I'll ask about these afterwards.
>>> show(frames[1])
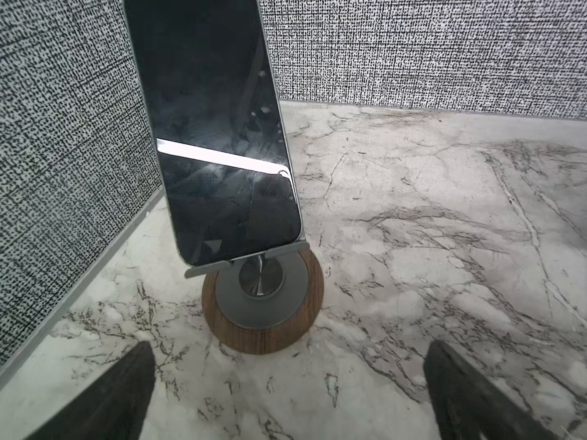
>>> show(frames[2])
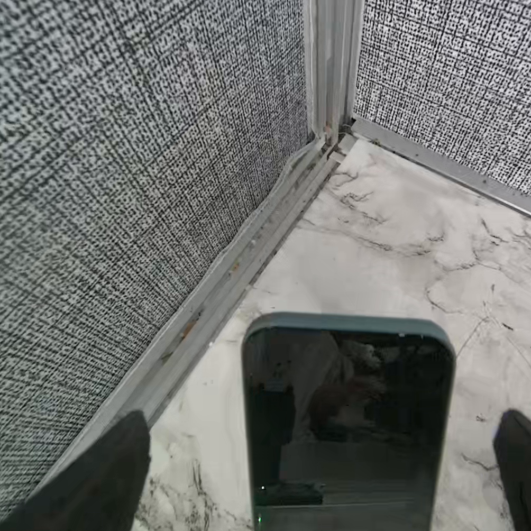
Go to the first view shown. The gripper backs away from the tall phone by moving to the right.
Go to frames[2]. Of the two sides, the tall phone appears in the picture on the right.
